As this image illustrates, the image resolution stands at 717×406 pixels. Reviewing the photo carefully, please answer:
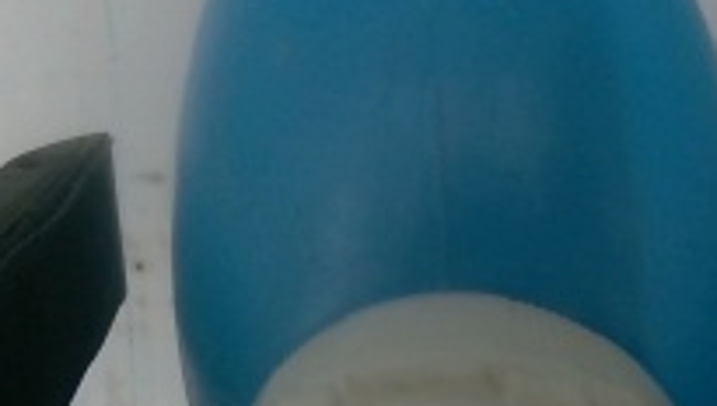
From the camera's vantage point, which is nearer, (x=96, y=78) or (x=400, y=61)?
(x=400, y=61)

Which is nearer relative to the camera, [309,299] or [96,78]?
[309,299]

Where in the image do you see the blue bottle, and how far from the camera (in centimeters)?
[463,124], 7.5 centimeters

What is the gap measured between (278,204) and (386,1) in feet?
0.08

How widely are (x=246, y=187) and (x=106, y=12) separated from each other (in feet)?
0.55

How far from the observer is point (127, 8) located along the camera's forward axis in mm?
223

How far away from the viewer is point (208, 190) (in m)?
0.08

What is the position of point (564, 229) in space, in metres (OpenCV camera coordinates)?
(0.020, 0.002, 0.074)

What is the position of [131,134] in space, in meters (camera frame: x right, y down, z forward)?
(-0.072, -0.022, 0.237)

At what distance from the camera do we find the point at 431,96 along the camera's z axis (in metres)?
0.08

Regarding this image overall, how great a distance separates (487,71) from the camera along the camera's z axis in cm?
7.7

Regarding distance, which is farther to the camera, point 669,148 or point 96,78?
point 96,78

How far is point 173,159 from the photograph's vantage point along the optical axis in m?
0.24

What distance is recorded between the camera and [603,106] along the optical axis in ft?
0.25

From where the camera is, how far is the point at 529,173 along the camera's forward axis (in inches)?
2.94

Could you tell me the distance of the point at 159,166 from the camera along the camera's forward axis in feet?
0.79
